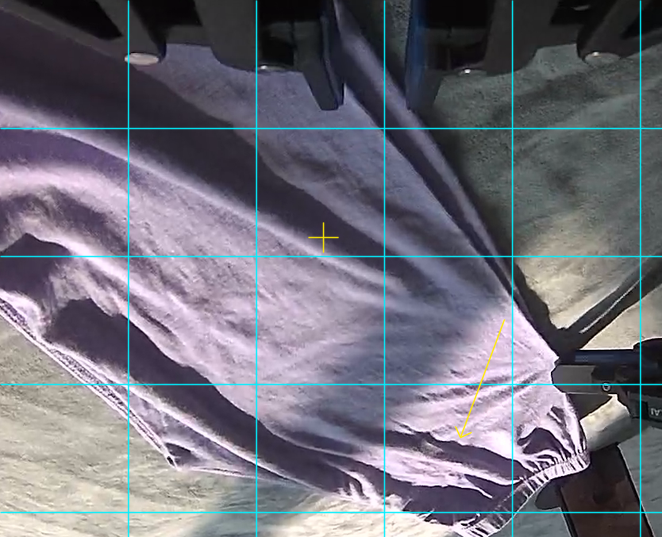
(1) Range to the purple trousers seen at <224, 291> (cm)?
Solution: ~21.6 cm
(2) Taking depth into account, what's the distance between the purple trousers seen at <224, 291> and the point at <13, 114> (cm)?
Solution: ~10.4 cm
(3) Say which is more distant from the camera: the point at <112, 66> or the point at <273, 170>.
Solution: the point at <273, 170>
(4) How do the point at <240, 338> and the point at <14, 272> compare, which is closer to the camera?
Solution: the point at <14, 272>
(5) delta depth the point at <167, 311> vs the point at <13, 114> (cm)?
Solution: ~8.1 cm
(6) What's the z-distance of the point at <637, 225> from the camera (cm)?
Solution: ~26.5 cm
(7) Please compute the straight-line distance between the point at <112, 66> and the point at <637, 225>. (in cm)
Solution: ~24.5 cm
